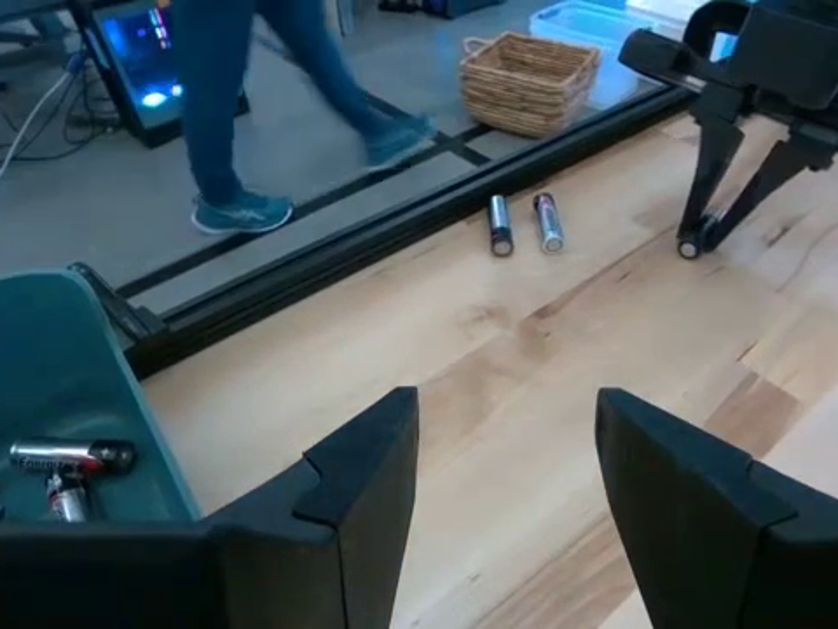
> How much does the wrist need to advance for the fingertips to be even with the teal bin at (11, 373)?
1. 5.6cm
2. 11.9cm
2.
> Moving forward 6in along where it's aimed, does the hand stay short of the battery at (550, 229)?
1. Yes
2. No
1.
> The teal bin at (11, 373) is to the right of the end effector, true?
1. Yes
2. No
2.
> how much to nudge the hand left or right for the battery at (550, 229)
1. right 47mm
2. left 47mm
1.
